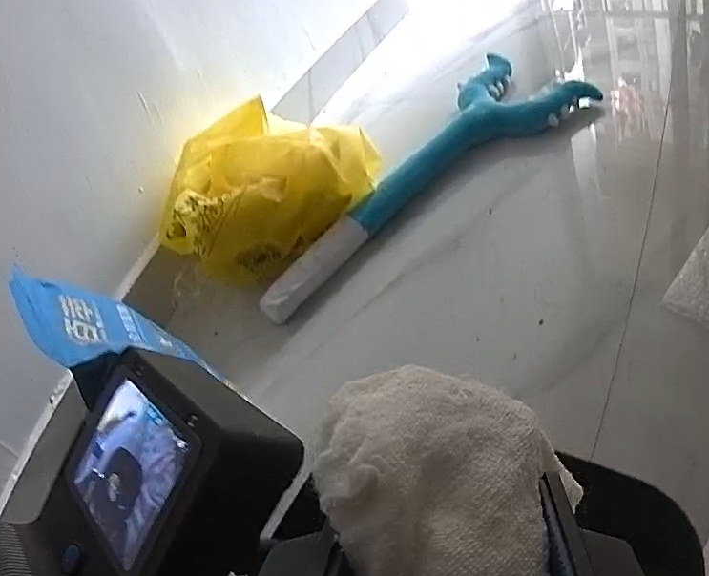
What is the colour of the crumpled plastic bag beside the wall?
Yellow
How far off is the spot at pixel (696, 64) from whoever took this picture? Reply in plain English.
It's 88.0cm away.
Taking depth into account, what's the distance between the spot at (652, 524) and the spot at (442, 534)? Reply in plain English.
That's roughly 19.5cm.
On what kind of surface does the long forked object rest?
A glossy floor
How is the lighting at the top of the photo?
The top of the photo is very bright, with strong light reflecting off the floor.
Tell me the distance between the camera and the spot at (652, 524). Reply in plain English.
Estimated at 23.2cm.
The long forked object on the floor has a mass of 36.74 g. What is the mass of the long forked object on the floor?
The long forked object has a mass of 36.74 g.
